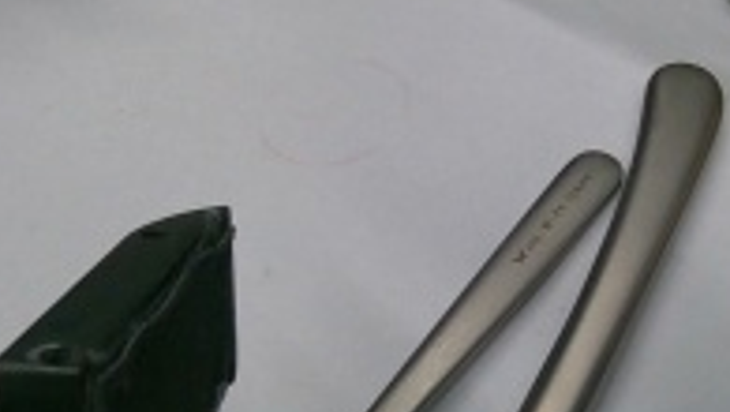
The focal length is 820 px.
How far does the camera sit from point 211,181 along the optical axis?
0.672 ft

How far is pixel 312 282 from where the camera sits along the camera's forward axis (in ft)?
0.585

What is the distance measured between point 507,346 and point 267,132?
8.8 centimetres

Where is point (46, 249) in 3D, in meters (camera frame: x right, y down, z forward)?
(-0.075, 0.010, 0.201)

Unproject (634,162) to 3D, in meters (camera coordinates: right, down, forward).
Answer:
(0.060, -0.010, 0.177)

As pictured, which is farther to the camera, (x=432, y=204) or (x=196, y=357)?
(x=432, y=204)

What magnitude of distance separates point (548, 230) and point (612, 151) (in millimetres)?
28

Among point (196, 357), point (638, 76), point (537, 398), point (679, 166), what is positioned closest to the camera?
point (196, 357)

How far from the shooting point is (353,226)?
186 mm

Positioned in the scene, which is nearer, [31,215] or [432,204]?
[432,204]

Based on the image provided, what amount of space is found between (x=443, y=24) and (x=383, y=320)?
97 millimetres

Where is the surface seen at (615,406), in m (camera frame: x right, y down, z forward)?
(0.046, 0.037, 0.146)

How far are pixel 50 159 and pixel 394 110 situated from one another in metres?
0.092

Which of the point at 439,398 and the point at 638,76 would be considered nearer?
the point at 439,398

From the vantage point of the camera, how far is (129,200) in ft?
0.676

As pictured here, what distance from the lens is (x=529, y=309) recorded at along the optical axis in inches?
6.41

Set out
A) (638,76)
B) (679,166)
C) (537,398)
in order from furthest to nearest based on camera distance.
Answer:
(638,76), (679,166), (537,398)

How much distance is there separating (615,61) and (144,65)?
133 millimetres

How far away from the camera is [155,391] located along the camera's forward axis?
0.078 meters

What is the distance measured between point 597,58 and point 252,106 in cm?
9.2

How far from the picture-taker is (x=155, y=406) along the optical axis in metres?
0.078

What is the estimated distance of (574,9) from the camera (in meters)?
0.220

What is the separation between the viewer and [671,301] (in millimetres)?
157
